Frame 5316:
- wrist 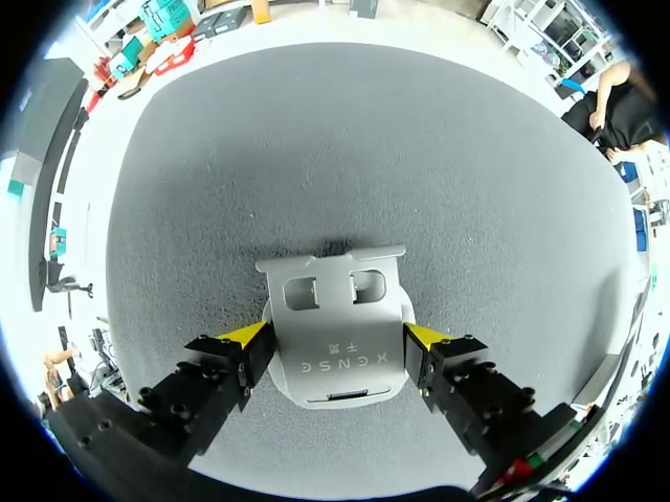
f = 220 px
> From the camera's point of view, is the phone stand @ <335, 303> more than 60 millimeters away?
yep
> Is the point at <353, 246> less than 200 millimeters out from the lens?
yep
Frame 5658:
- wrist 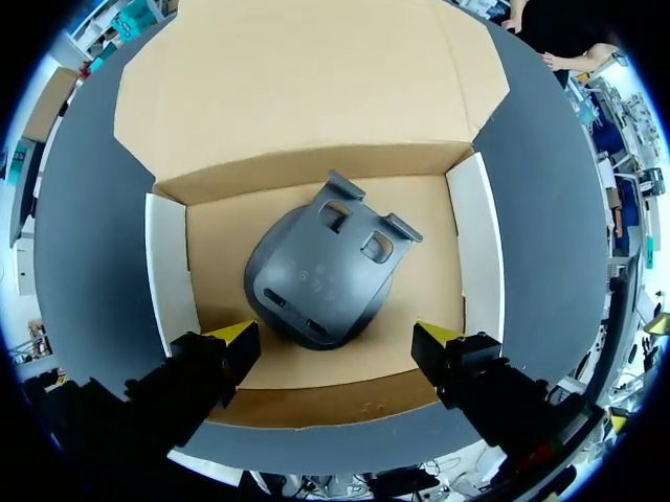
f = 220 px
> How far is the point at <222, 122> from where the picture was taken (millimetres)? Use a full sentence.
Measured from the camera, the point at <222, 122> is 83 millimeters away.
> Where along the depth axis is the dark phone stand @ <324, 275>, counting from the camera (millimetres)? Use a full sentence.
The dark phone stand @ <324, 275> lies at roughly 109 millimeters from the camera.
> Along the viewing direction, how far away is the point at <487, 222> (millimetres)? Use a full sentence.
From the viewpoint of this photo, the point at <487, 222> is 102 millimeters away.
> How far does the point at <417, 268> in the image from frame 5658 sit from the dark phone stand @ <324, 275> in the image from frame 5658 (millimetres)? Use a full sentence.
In the real scene, the dark phone stand @ <324, 275> in the image from frame 5658 and the point at <417, 268> in the image from frame 5658 are separated by 62 millimeters, point to point.
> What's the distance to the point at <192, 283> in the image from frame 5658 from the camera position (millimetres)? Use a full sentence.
Seen from the camera, the point at <192, 283> in the image from frame 5658 lies at a depth of 126 millimeters.
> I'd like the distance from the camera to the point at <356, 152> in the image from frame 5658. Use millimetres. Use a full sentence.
The camera is separated from the point at <356, 152> in the image from frame 5658 by 104 millimeters.
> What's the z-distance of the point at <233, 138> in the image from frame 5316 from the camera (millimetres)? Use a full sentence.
The depth at the point at <233, 138> in the image from frame 5316 is 115 millimeters.
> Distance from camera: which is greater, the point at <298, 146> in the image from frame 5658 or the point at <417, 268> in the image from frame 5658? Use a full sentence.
Depth comparison of the point at <298, 146> in the image from frame 5658 and the point at <417, 268> in the image from frame 5658: the farther is the point at <417, 268> in the image from frame 5658.
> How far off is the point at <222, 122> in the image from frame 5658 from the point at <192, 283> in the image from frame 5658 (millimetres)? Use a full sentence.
The real-world distance between the point at <192, 283> in the image from frame 5658 and the point at <222, 122> in the image from frame 5658 is approximately 105 millimeters.
